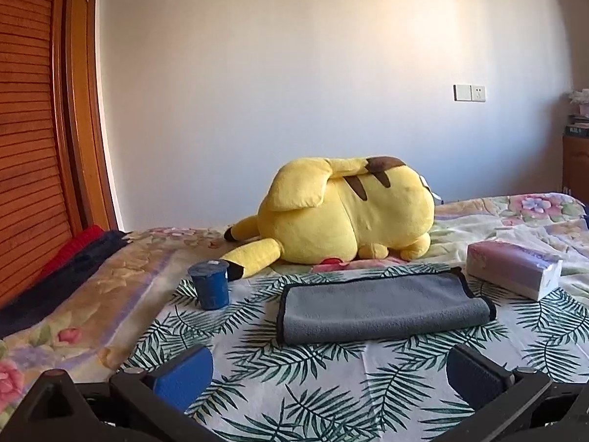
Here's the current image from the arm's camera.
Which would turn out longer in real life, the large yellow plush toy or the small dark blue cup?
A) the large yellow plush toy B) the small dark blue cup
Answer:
A) the large yellow plush toy
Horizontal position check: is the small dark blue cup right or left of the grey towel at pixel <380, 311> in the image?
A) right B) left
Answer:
B) left
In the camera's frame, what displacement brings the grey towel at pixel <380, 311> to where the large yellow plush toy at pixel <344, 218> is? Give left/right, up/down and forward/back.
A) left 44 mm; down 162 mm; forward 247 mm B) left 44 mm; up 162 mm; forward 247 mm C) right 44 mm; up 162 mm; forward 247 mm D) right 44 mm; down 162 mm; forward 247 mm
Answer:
B) left 44 mm; up 162 mm; forward 247 mm
